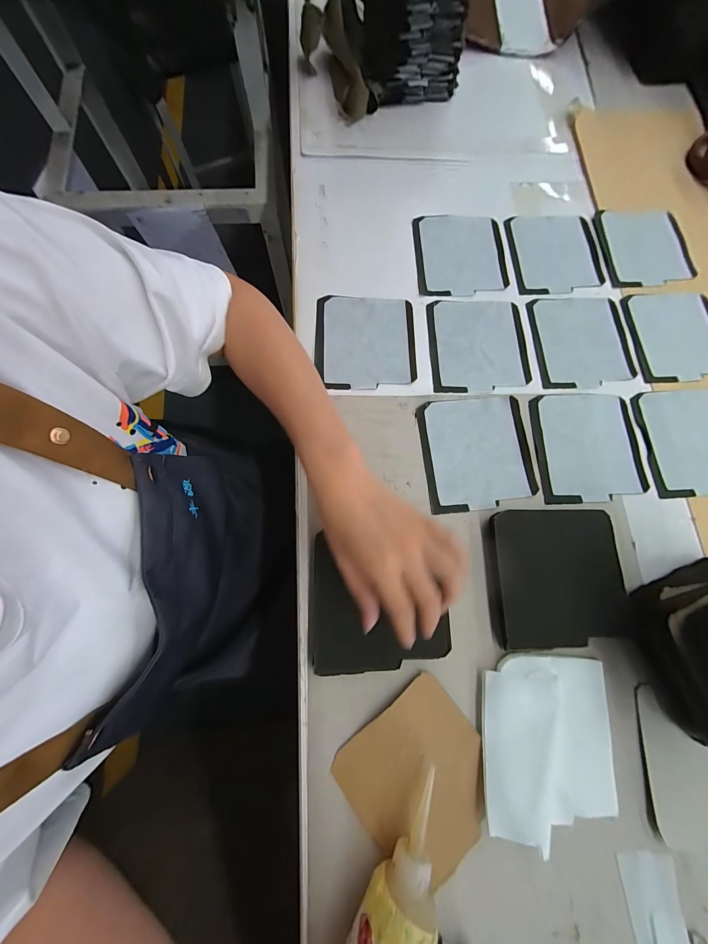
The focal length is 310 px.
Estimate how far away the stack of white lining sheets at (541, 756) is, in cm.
28.7
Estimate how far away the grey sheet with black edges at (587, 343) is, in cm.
41.4
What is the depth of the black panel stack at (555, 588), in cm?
33.1
